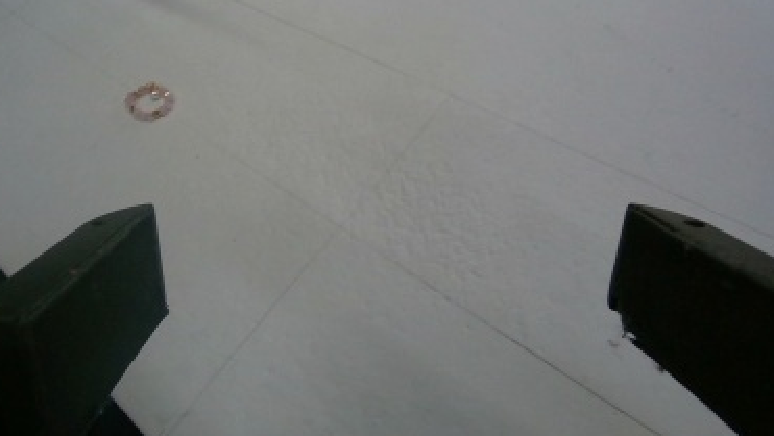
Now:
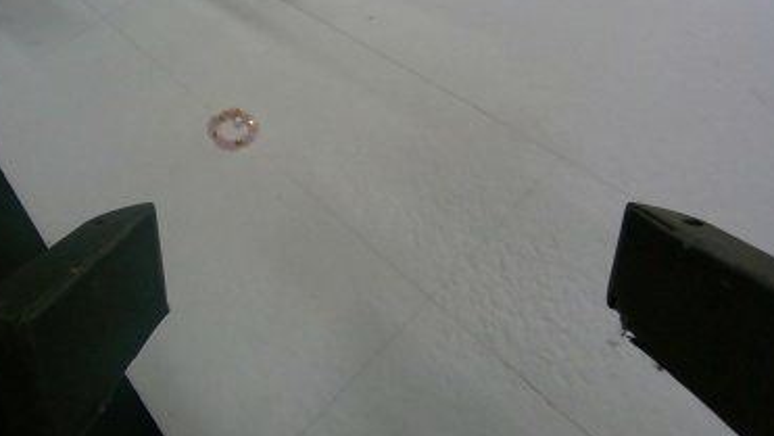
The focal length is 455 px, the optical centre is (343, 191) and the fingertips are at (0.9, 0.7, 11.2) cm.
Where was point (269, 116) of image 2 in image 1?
[185, 87]
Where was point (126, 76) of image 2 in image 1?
[39, 64]
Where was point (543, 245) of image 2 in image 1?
[438, 170]
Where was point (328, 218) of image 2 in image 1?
[245, 170]
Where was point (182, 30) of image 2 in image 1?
[94, 17]
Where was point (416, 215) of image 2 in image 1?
[324, 159]
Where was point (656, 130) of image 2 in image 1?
[529, 64]
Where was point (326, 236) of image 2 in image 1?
[243, 186]
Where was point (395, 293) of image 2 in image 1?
[308, 226]
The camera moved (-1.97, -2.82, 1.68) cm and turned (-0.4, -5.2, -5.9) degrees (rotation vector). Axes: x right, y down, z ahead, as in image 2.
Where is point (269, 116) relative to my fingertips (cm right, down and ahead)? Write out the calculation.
Same point in image 1: (185, 87)
Lens distortion: small
Without the rotation = (185, 87) rotated by (0.4, 5.2, 5.9) degrees = (241, 73)
Parallax in y = 73 - 116 = -43 px
Pixels from centre = 73 - 191 = -118 px
Depth = (focal length * move down - pixels from centre * move ahead) / parallax = (455 * (-2.82) - (-118) * 1.68) / (-43) = (-1283.1 - (-198.24)) / (-43) = -1084.86 / (-43) = 25.2 cm
Right of the camera = (x - centre x) * depth / focal length = (269 - 343) * 25.2 / 455 = -4.1 cm
Down from the camera = (y - centre y) * depth / focal length = (116 - 191) * 25.2 / 455 = -4.2 cm
From the fingertips = (right, down, depth) - fingertips = (-4.1, -4.2, 25.2) - (0.9, 0.7, 11.2) = (-5.0, -4.9, 14.0) cm
Between the fingers? no
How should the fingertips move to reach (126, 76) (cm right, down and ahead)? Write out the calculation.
Same point in image 1: (39, 64)
Lens distortion: small
Without the rotation = (39, 64) rotated by (0.4, 5.2, 5.9) degrees = (109, 40)
Parallax in y = 40 - 76 = -36 px
Pixels from centre = 40 - 191 = -151 px
Depth = (focal length * move down - pixels from centre * move ahead) / parallax = (455 * (-2.82) - (-151) * 1.68) / (-36) = (-1283.1 - (-253.68)) / (-36) = -1029.42 / (-36) = 28.6 cm
Right of the camera: about -13.8 cm
Down from the camera: about -7.3 cm
From the fingertips = (right, down, depth) - fingertips = (-13.8, -7.3, 28.6) - (0.9, 0.7, 11.2) = (-14.7, -8.0, 17.4) cm
Between the fingers? no
